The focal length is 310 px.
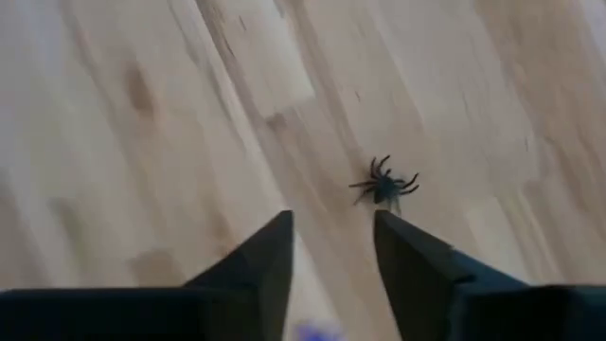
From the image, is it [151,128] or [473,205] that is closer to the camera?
[473,205]

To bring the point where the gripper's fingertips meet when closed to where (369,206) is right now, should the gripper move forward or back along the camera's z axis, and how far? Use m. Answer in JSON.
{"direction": "forward", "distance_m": 0.058}

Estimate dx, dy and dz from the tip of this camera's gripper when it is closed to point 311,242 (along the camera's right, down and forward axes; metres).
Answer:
(-0.009, 0.023, 0.069)

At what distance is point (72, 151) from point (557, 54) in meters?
0.301

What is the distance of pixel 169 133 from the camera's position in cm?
19.9

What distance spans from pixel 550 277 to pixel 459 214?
50 mm

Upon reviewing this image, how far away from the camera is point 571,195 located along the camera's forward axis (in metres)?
0.141

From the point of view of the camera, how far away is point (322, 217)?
0.175 metres

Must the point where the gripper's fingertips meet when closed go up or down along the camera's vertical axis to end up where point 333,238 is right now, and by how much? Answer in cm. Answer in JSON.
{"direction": "down", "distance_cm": 2.0}

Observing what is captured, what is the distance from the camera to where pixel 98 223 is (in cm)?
22.2

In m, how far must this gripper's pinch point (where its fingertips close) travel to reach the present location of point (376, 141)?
0.069

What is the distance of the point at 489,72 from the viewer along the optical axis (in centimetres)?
14.6

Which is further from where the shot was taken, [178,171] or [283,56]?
[178,171]

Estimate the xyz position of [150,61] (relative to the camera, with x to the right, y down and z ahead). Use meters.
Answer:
(-0.103, -0.071, 0.198)

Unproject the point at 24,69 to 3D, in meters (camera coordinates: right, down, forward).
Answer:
(-0.215, -0.076, 0.229)

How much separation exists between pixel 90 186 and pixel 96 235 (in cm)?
3.7

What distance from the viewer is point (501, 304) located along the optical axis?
0.151 feet

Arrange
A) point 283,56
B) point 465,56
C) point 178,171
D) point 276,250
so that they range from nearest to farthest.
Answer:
point 276,250
point 465,56
point 283,56
point 178,171

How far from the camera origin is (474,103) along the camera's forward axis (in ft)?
0.488

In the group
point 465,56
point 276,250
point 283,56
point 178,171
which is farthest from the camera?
point 178,171

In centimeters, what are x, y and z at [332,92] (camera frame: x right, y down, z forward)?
(1.3, -4.2, 16.8)

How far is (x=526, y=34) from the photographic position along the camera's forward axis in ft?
0.461

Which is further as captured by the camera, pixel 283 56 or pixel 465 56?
pixel 283 56

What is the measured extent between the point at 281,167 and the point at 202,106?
64 mm

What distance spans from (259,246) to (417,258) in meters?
0.038

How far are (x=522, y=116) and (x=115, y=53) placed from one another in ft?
0.806

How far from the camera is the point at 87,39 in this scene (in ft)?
0.692
